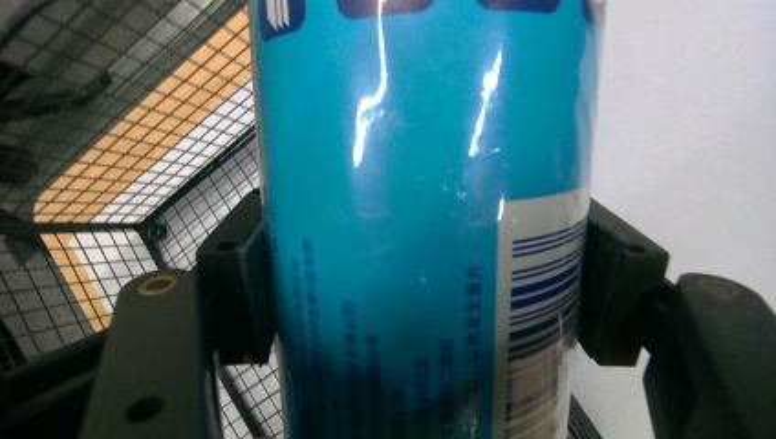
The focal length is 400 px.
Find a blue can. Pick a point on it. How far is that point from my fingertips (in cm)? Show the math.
Where the fingertips would meet: pixel (421, 246), depth ≈ 11.4 cm
Blue can: pixel (427, 96), depth ≈ 6.0 cm
Ahead = object depth − fingertip depth = 6.0 − 11.4 = -5.4 cm
Right of the fingertips ≈ -0.4 cm
Down from the fingertips ≈ -2.6 cm
Distance = √(ahead² + right² + down²) = √((-5.4)² + (-0.4)² + (-2.6)²) = 6.0 cm
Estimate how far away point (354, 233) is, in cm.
6.5
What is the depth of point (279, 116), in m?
0.069
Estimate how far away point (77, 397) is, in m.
0.063
